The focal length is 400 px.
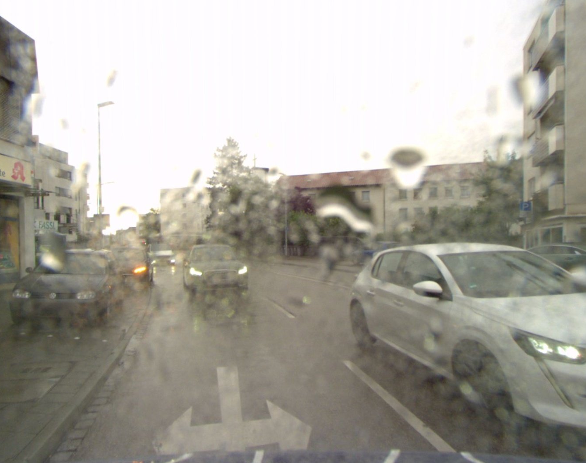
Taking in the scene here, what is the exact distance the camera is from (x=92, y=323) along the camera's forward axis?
23.0 ft

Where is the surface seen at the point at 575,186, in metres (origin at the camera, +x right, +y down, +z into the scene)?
(12.77, -1.99, 19.56)

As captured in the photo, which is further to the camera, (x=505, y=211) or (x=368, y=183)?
(x=368, y=183)

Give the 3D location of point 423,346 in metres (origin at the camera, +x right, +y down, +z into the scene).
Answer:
(1.28, 1.15, 4.06)

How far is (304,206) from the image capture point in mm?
50756

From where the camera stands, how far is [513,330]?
132 inches

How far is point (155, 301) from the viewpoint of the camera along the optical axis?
37.2 feet

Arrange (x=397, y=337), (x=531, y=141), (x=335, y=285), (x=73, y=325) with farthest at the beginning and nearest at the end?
(x=531, y=141)
(x=335, y=285)
(x=73, y=325)
(x=397, y=337)

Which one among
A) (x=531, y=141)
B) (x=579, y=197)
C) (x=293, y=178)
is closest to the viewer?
(x=579, y=197)

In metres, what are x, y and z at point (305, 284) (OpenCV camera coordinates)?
(0.38, 1.97, 14.64)

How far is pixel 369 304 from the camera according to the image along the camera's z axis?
214 inches

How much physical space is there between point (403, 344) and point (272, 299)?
7104 millimetres

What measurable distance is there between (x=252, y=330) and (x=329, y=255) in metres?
31.0

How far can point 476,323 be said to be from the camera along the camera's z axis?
3.52 m

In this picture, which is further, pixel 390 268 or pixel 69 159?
pixel 69 159

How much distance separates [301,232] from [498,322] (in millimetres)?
38194

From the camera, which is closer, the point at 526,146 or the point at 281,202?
the point at 526,146

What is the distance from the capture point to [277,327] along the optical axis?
7668mm

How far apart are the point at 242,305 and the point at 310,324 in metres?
3.04

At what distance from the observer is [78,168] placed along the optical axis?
64.8 m

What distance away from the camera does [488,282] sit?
13.5 feet

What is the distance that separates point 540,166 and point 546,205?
324 centimetres

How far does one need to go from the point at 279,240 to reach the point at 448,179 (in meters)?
24.9
